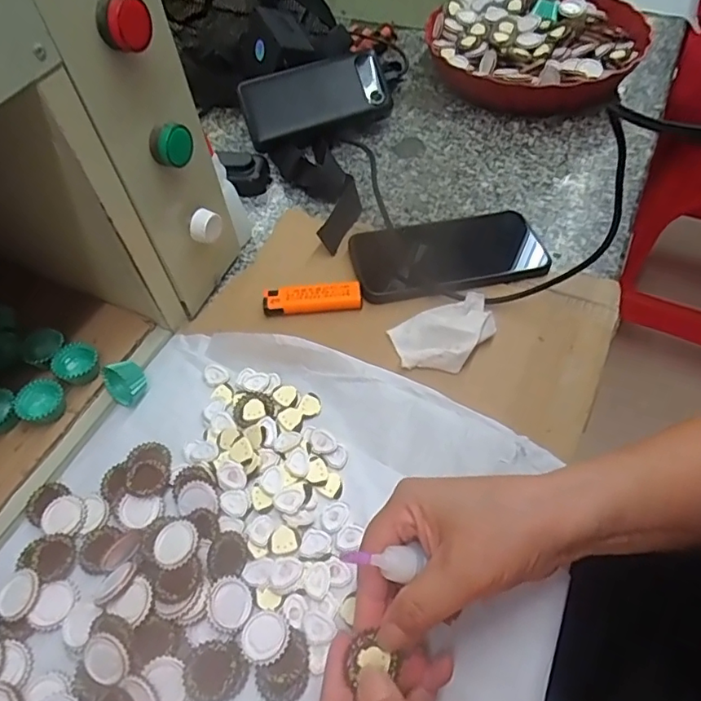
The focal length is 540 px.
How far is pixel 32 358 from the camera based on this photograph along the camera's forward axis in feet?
1.340

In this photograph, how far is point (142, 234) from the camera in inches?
14.44

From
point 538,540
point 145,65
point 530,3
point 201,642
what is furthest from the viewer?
point 530,3

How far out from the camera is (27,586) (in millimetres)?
317

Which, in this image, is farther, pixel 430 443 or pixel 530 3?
pixel 530 3

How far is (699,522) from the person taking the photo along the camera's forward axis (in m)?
0.285

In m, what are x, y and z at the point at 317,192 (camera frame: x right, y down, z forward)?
(-0.033, -0.159, 0.542)

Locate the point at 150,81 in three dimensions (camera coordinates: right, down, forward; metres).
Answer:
(-0.125, -0.169, 0.333)

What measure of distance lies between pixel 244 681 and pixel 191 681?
1.10 inches

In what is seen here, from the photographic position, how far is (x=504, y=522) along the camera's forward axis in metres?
0.260

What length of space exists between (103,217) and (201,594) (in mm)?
236

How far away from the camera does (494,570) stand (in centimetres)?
25.3

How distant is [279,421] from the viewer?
375 mm

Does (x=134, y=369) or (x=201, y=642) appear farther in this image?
(x=134, y=369)

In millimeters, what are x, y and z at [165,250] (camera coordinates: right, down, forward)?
(-137, -74, 394)

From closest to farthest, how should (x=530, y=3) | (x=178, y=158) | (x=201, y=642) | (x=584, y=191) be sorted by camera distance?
(x=201, y=642)
(x=178, y=158)
(x=584, y=191)
(x=530, y=3)

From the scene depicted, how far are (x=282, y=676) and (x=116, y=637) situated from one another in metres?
0.092

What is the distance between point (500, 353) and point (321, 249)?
178 millimetres

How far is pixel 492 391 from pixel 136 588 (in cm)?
26.3

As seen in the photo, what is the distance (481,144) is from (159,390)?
0.417 m

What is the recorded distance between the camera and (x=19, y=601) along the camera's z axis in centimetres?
31.3

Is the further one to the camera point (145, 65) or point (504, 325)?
point (504, 325)

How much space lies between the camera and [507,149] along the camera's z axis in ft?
1.874
